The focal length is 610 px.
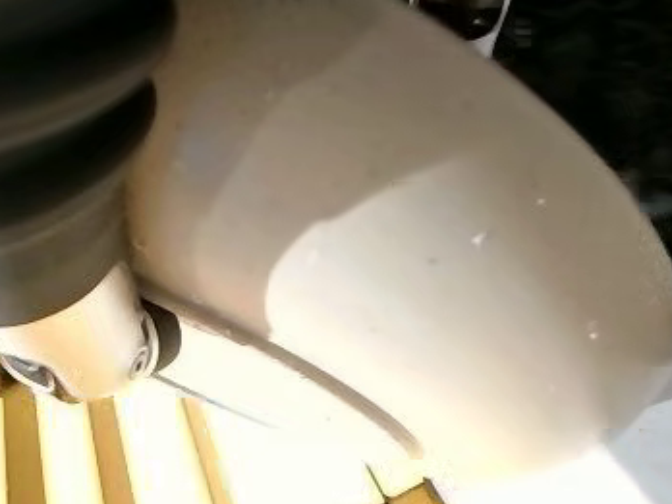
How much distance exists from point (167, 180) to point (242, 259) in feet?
0.053

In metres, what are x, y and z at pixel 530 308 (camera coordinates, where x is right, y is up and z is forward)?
(0.028, -0.009, 0.096)

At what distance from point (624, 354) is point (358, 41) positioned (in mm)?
71

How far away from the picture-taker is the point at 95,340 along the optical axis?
0.087 m

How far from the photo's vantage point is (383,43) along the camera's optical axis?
83 mm

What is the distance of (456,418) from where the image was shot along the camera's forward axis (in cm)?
10.4

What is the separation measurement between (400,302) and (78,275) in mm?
46

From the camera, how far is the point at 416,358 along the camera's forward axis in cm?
9.7

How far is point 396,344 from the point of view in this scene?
95mm

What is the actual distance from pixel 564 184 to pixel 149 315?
0.067 meters

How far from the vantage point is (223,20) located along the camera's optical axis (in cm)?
8.1

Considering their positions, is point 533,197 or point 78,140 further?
point 533,197

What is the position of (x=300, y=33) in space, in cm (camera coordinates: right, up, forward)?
(-0.5, 2.8, 8.1)

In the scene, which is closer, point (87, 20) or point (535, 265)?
point (87, 20)

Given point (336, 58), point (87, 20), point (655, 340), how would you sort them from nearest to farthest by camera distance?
point (87, 20) < point (336, 58) < point (655, 340)

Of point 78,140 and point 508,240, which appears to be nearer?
point 78,140

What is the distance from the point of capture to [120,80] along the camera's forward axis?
62 mm

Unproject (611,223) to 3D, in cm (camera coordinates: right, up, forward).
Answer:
(4.4, 0.4, 10.9)

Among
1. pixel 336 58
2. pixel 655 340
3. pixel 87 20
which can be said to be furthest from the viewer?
pixel 655 340

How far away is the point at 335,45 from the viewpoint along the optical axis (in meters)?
0.081

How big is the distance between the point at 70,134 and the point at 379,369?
0.059 metres

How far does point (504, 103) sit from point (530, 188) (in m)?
0.012

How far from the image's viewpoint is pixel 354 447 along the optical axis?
0.379 ft
